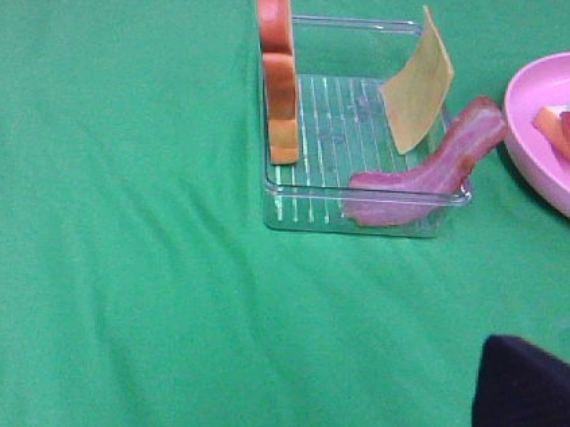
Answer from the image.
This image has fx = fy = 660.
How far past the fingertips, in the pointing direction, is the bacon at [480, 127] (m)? 0.315 m.
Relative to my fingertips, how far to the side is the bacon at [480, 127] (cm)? About 18.0 cm to the right, I think.
